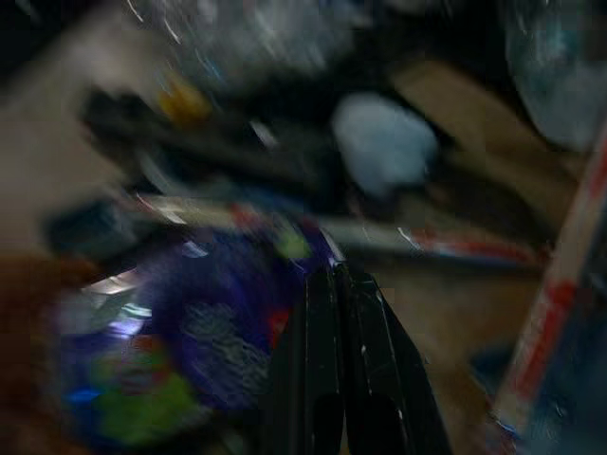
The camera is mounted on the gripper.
Q: i need the depth for the spot at (444, 177)
A: 7.3 inches
Q: How much distance separates the camera from the spot at (335, 345)?
A: 2.8 inches
Q: Work out how far the spot at (382, 150) is from the camera's viewpoint.
A: 6.5 inches
Q: What's the range from the camera to the spot at (397, 111)?
A: 6.7 inches
Q: What's the camera depth reading for the spot at (418, 229)?
A: 7.0 inches
Q: Between the spot at (334, 270) and the spot at (430, 210), which is nearer the lens?
A: The spot at (334, 270)
Q: Next, the distance between the spot at (418, 229) and the spot at (382, 150).
A: 1.6 inches
